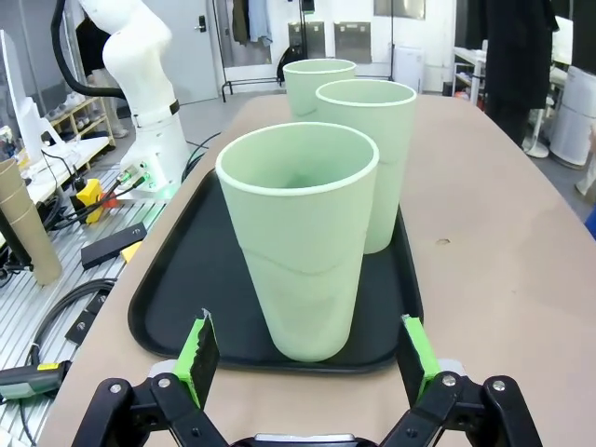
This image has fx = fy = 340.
| the cup at (x=296, y=157)_width | 7 centimetres |
| camera depth of the cup at (x=296, y=157) | 22 centimetres |
| the black tray camera distance | 33 centimetres |
